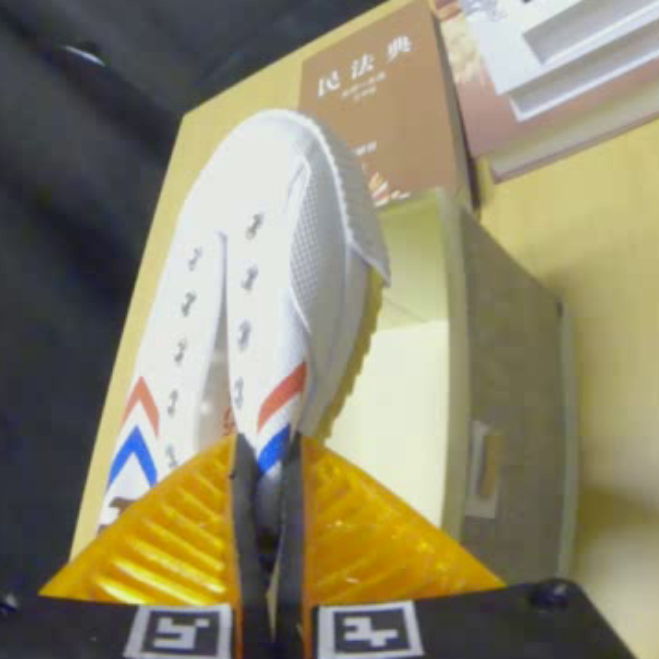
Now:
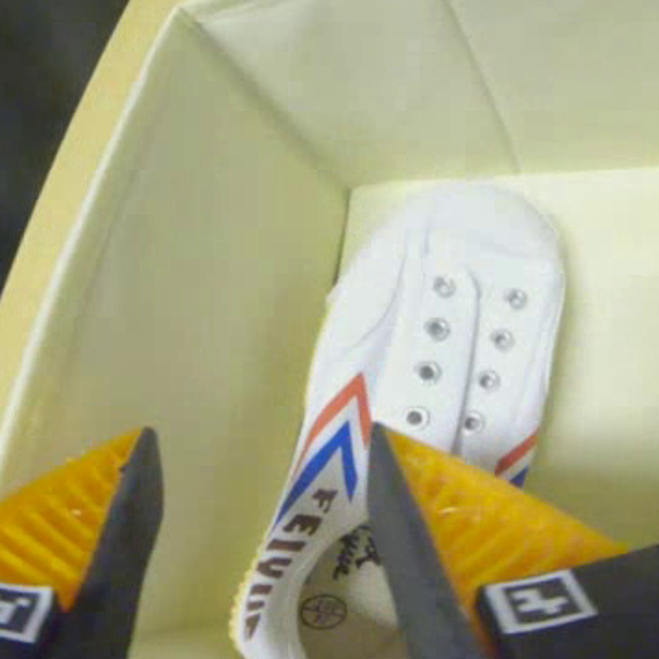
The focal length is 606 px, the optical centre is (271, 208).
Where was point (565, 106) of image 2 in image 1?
[426, 287]
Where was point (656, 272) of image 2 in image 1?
hidden
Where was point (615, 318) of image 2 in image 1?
hidden
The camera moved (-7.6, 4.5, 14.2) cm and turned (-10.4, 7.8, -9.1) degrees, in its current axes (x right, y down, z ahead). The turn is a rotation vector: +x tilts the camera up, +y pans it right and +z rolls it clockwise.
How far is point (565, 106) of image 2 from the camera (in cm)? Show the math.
Match in image 1: (426, 287)
Lens distortion: too large to triangulate
Estimated depth ~ 21.3 cm
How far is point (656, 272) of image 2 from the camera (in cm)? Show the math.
Match in image 1: hidden, so can't triangulate
Estimated depth ~ 21.3 cm
